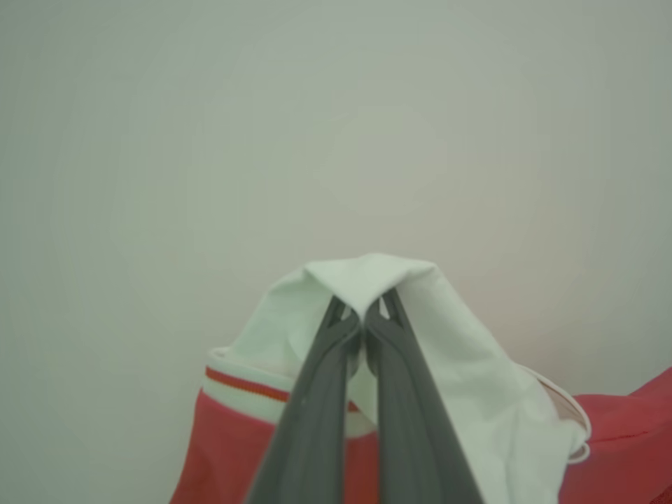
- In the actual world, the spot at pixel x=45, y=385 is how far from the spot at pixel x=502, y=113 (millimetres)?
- 486 mm
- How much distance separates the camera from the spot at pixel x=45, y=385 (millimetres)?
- 276 mm
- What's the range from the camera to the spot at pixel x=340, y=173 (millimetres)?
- 303 mm
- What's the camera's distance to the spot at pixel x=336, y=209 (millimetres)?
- 307 mm
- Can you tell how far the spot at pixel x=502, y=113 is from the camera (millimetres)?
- 342 mm
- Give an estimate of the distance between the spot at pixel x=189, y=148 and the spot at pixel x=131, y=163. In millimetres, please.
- 45 mm
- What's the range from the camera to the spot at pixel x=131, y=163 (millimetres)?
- 270 mm
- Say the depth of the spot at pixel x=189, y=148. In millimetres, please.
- 276 mm
